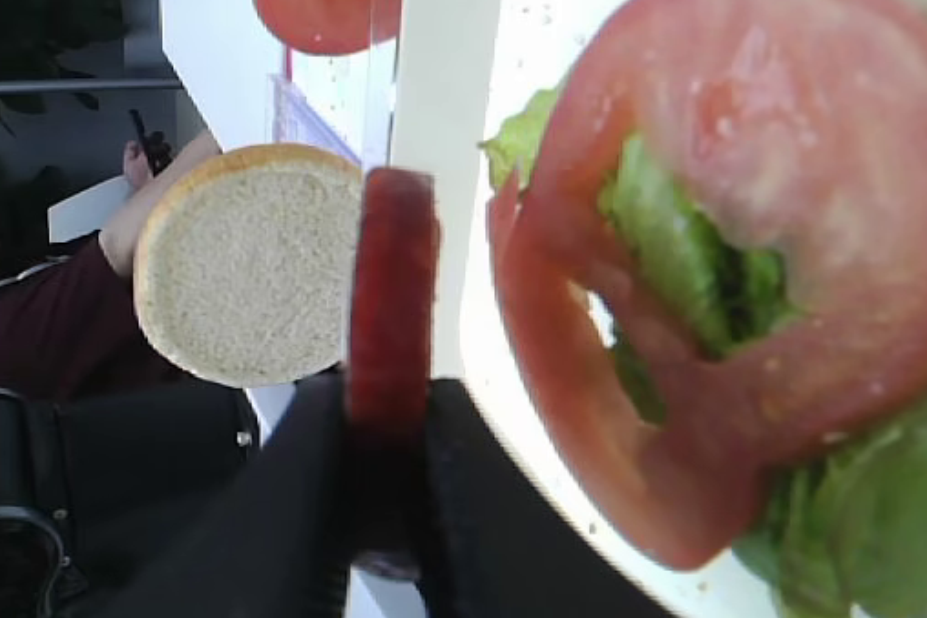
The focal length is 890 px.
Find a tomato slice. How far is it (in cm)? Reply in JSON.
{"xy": [796, 95], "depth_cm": 10.9}
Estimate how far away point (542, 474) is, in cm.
23.3
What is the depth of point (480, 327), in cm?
25.6
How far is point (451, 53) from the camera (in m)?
0.230
